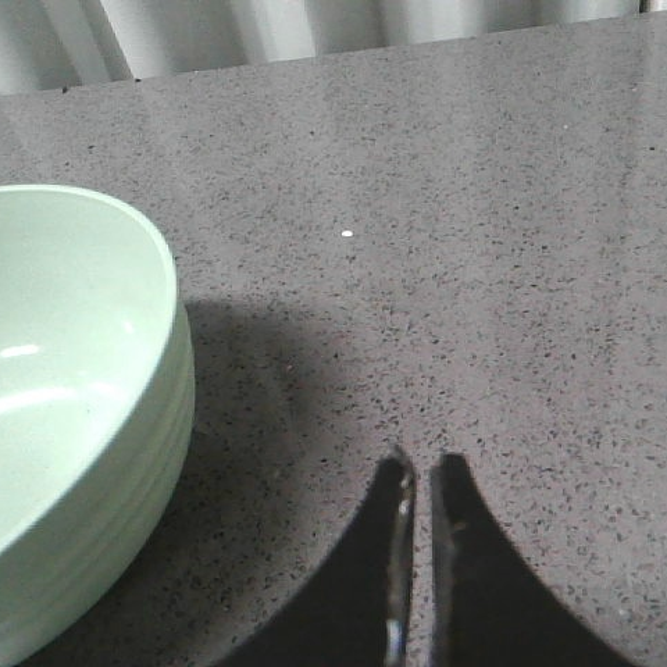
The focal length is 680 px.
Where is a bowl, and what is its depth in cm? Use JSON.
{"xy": [81, 355], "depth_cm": 30.2}
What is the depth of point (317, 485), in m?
0.270
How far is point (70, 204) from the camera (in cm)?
26.8
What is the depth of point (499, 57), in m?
0.521
